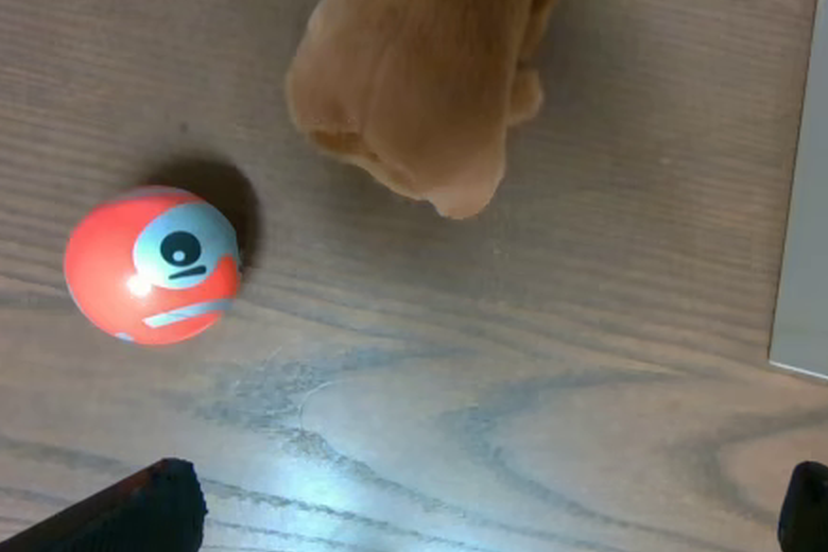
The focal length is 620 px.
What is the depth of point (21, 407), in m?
0.254
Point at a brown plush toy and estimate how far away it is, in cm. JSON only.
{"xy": [413, 86], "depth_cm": 20.0}
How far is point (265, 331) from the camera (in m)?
0.267
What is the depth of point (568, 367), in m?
0.286
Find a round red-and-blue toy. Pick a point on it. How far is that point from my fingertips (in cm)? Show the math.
Where the fingertips would meet: at (479, 493), depth: about 9.5 cm
Round red-and-blue toy: at (152, 246), depth: about 20.6 cm
Ahead = object depth - fingertip depth = 20.6 - 9.5 = 11.1 cm
Right of the fingertips: about -11.2 cm
Down from the fingertips: about -4.4 cm
Straight-line distance = sqrt(ahead^2 + right^2 + down^2) = sqrt(11.1^2 + (-11.2)^2 + (-4.4)^2) = 16.4 cm
